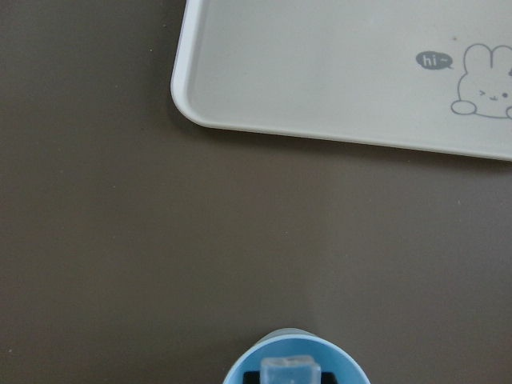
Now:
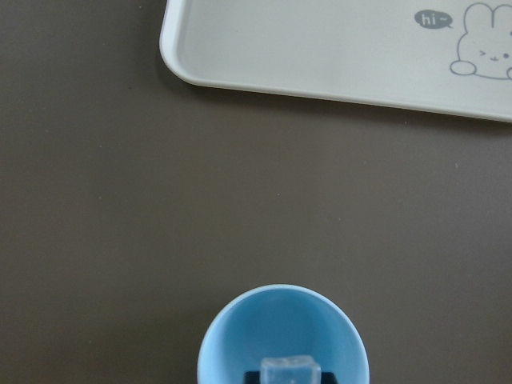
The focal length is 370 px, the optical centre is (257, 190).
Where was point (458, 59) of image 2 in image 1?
[459, 99]
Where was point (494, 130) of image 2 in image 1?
[495, 168]
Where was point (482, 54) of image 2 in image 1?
[482, 93]
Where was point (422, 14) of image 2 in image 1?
[423, 55]
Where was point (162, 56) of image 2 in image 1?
[174, 99]
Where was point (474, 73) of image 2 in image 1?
[475, 112]
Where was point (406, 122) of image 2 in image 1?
[409, 161]
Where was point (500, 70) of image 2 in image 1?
[499, 109]
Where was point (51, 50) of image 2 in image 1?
[65, 92]
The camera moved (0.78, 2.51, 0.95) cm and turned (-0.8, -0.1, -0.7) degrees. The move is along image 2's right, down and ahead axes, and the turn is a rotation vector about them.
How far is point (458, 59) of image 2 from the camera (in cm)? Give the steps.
Same point in image 1: (459, 99)
Lens distortion: small
Without the rotation = (459, 99) rotated by (0.8, 0.1, 0.7) degrees = (462, 96)
Parallax in y = 96 - 59 = 37 px
Pixels from centre = 96 - 190 = -94 px
Depth = (focal length · move down - pixels from centre · move ahead) / parallax = (370 · 2.51 - (-94) · 0.95) / 37 = (928.7 - (-89.3)) / 37 = 1018 / 37 = 27.5 cm
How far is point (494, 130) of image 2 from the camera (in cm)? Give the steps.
Same point in image 1: (495, 168)
Lens distortion: small
Without the rotation = (495, 168) rotated by (0.8, 0.1, 0.7) degrees = (496, 166)
Parallax in y = 166 - 130 = 36 px
Pixels from centre = 166 - 190 = -24 px
Depth = (focal length · move down - pixels from centre · move ahead) / parallax = (370 · 2.51 - (-24) · 0.95) / 36 = (928.7 - (-22.8)) / 36 = 951.5 / 36 = 26.4 cm
